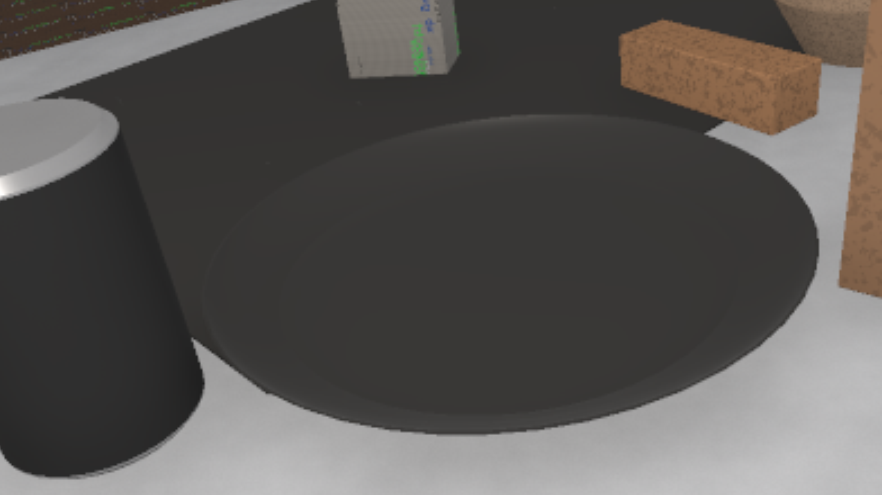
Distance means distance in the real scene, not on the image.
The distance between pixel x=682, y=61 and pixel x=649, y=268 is 0.170 m.
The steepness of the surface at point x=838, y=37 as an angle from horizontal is 59 degrees.
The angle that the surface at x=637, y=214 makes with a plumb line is 90 degrees.
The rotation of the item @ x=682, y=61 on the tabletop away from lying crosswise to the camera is 57 degrees.
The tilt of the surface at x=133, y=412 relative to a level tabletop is 90 degrees.
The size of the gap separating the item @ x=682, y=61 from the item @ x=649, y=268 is 0.049 m.
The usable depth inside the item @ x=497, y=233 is 0.016 m.
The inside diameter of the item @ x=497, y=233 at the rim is 0.237 m.
